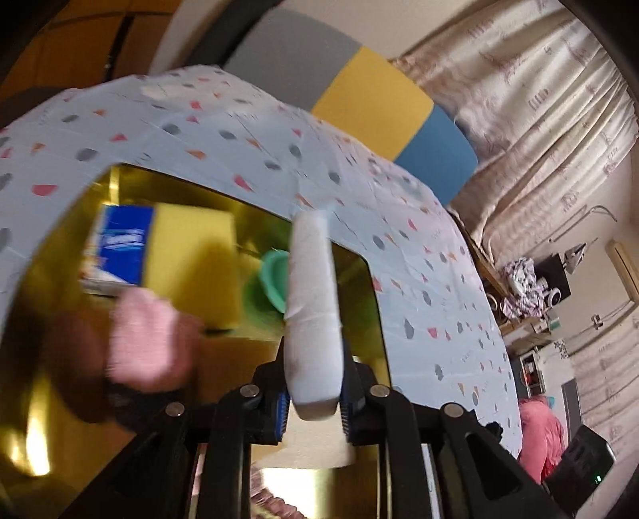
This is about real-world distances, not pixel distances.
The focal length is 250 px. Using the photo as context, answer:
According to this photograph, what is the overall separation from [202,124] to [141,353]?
0.381m

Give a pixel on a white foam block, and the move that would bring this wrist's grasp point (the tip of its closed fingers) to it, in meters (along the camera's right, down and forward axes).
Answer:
(314, 319), offset (0.000, -0.022, -0.055)

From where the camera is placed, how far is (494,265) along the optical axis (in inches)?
52.45

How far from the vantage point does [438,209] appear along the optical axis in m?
0.723

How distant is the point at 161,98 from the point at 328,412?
54.6 centimetres

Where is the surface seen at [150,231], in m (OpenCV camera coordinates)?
(-0.122, -0.036, 0.152)

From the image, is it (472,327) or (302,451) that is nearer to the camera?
(302,451)

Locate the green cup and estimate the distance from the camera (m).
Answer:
(271, 279), 0.205 m

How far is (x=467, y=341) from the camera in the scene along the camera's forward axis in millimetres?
476

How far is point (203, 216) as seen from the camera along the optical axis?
18.2 centimetres

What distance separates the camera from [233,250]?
0.612ft

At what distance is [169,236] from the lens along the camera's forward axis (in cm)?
15.8

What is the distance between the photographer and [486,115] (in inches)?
29.05

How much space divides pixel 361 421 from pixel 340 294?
0.695 ft

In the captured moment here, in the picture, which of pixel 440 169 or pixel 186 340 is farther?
pixel 440 169

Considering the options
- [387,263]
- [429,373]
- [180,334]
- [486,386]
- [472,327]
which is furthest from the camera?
[472,327]

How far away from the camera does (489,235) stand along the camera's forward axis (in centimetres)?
115.4

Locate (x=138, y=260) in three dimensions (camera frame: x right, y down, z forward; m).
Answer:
(-0.123, -0.013, 0.139)

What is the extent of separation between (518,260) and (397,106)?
1668 mm
